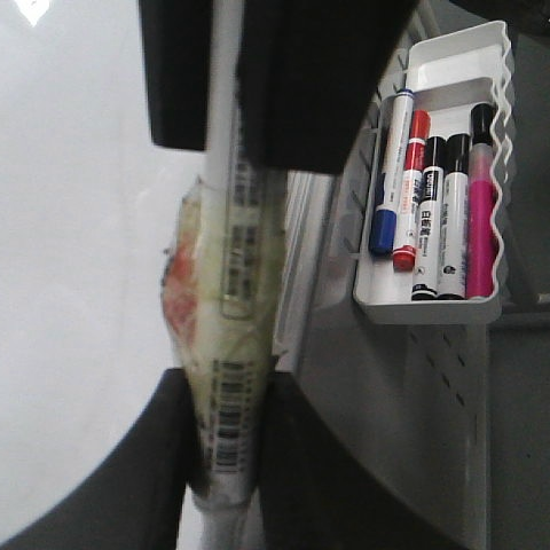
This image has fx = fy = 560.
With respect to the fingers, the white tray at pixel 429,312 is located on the right.
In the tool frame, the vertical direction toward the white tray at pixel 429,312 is down.
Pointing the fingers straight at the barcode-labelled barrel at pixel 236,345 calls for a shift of 0.1 inches right and 1.0 inches up.
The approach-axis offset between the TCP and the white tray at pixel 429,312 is 8.4 inches.
